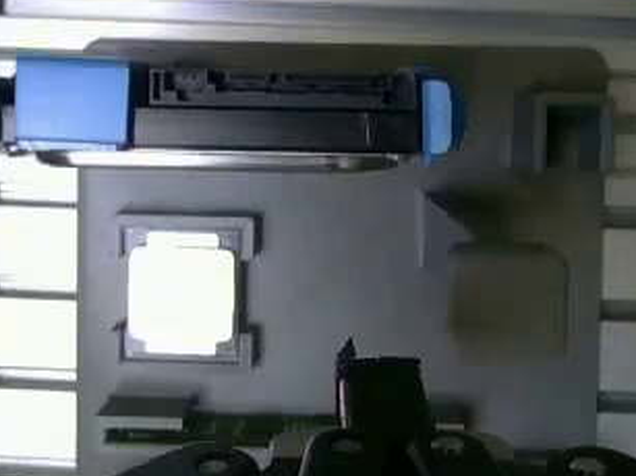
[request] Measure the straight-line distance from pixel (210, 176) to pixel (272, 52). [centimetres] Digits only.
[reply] 5.7
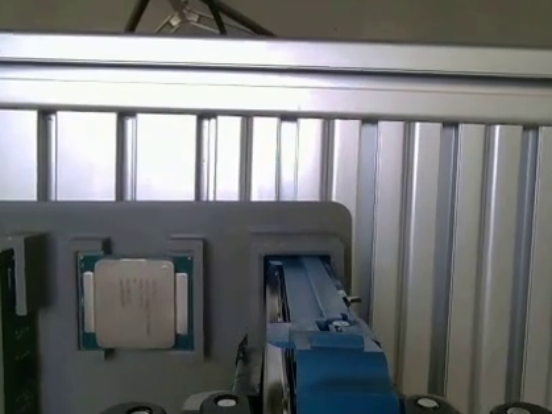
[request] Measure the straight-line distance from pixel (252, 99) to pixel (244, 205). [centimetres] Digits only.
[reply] 5.2
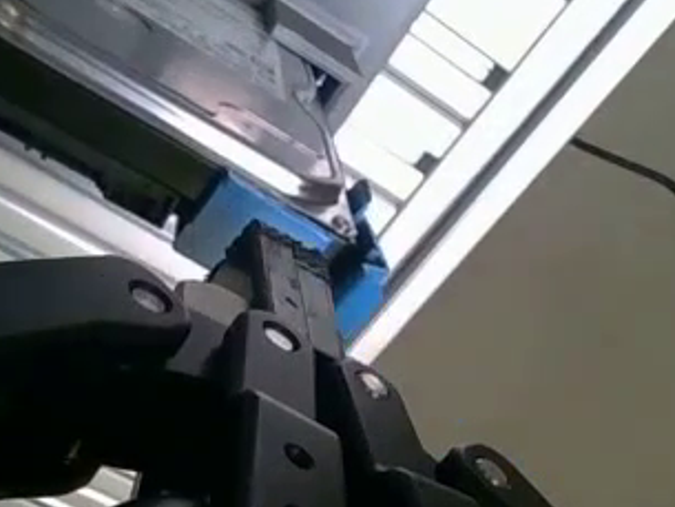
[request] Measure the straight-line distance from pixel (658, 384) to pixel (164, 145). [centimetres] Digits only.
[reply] 131.1
